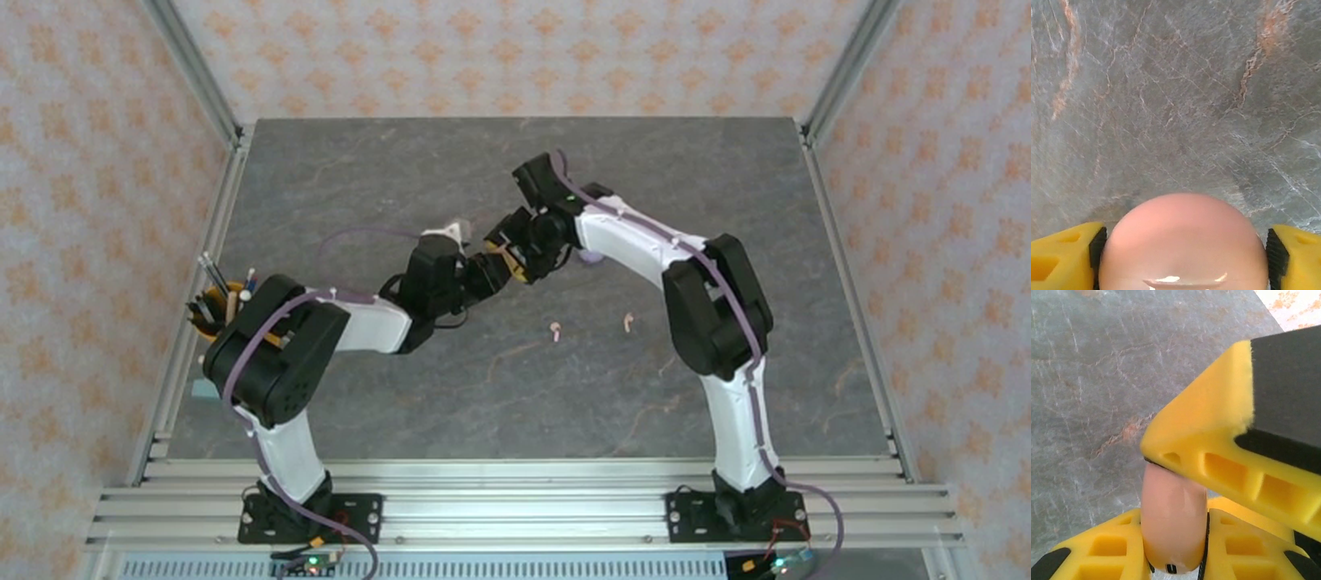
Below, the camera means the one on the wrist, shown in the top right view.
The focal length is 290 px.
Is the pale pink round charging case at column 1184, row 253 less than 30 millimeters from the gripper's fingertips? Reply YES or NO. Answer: YES
